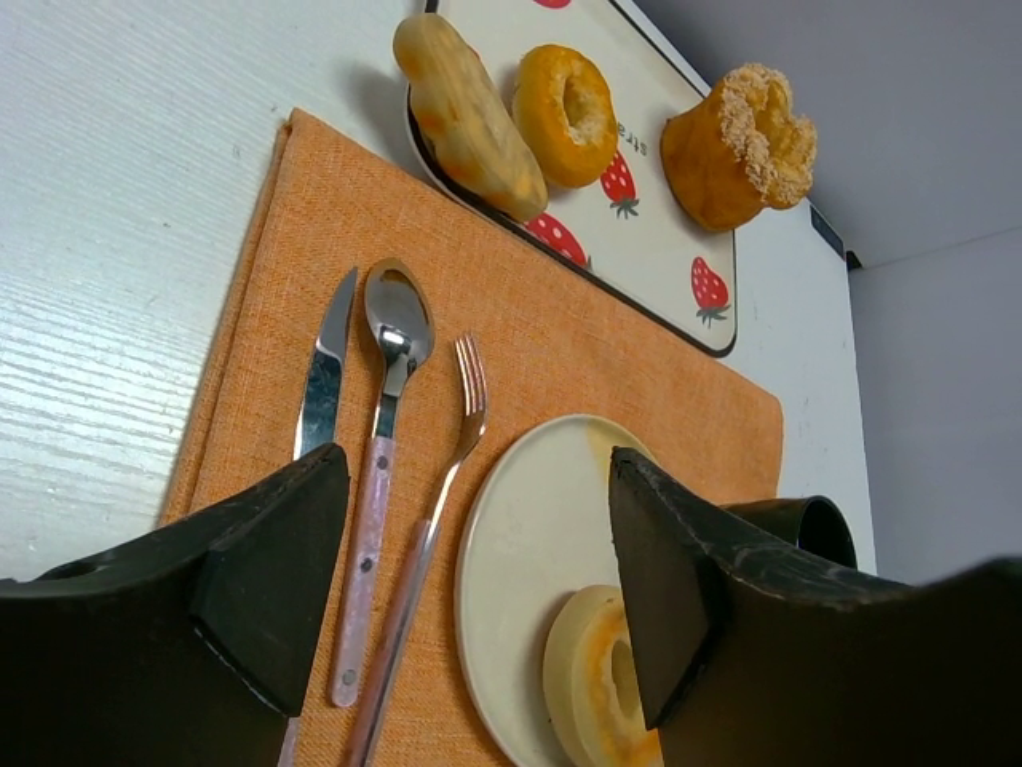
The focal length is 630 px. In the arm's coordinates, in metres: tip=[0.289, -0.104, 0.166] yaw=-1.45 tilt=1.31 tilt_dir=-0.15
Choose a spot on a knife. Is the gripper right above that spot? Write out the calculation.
Knife: pixel (316, 416)
Spot straight below the gripper: (231, 512)
Offset right in the image: about 0.029 m
Offset up in the image: about 0.045 m
Image right, in the arm's axes = (cos(yaw), sin(yaw)) = (cos(-1.45), sin(-1.45)) = (0.121, -0.993)
Image up, in the arm's axes = (-sin(yaw), cos(yaw)) = (0.993, 0.121)
Move = offset right * image right + offset up * image up = 0.029 * (0.121, -0.993) + 0.045 * (0.993, 0.121) = (0.048, -0.023) m
New position = tip + move = (0.289, -0.104) + (0.048, -0.023) = (0.337, -0.127) m
Length of the move = sqrt(0.048^2 + (-0.023)^2) = 0.053 m
Lined up (within 0.02 m)? 0.053 >= 0.02, so no
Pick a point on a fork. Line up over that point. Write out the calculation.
Fork: pixel (385, 667)
Spot straight below the gripper: (231, 512)
Offset right in the image: about 0.071 m
Offset up in the image: about -0.061 m
Image right, in the arm's axes = (cos(yaw), sin(yaw)) = (cos(-1.45), sin(-1.45)) = (0.121, -0.993)
Image up, in the arm's axes = (-sin(yaw), cos(yaw)) = (0.993, 0.121)
Move = offset right * image right + offset up * image up = 0.071 * (0.121, -0.993) + (-0.061) * (0.993, 0.121) = (-0.052, -0.078) m
New position = tip + move = (0.289, -0.104) + (-0.052, -0.078) = (0.237, -0.182) m
Length of the move = sqrt((-0.052)^2 + (-0.078)^2) = 0.094 m
Lined up before the move (within 0.02 m)? 0.094 >= 0.02, so no
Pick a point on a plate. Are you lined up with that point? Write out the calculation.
Plate: pixel (537, 544)
Spot straight below the gripper: (231, 512)
Offset right in the image: about 0.167 m
Offset up in the image: about -0.003 m
Image right, in the arm's axes = (cos(yaw), sin(yaw)) = (cos(-1.45), sin(-1.45)) = (0.121, -0.993)
Image up, in the arm's axes = (-sin(yaw), cos(yaw)) = (0.993, 0.121)
Move = offset right * image right + offset up * image up = 0.167 * (0.121, -0.993) + (-0.003) * (0.993, 0.121) = (0.017, -0.166) m
New position = tip + move = (0.289, -0.104) + (0.017, -0.166) = (0.306, -0.270) m
Length of the move = sqrt(0.017^2 + (-0.166)^2) = 0.167 m
Lined up (within 0.02 m)? 0.167 >= 0.02, so no
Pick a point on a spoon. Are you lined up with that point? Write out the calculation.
Spoon: pixel (400, 318)
Spot straight below the gripper: (231, 512)
Offset right in the image: about 0.061 m
Offset up in the image: about 0.098 m
Image right, in the arm's axes = (cos(yaw), sin(yaw)) = (cos(-1.45), sin(-1.45)) = (0.121, -0.993)
Image up, in the arm's axes = (-sin(yaw), cos(yaw)) = (0.993, 0.121)
Move = offset right * image right + offset up * image up = 0.061 * (0.121, -0.993) + 0.098 * (0.993, 0.121) = (0.105, -0.049) m
New position = tip + move = (0.289, -0.104) + (0.105, -0.049) = (0.394, -0.153) m
Length of the move = sqrt(0.105^2 + (-0.049)^2) = 0.116 m
Lined up (within 0.02 m)? 0.116 >= 0.02, so no
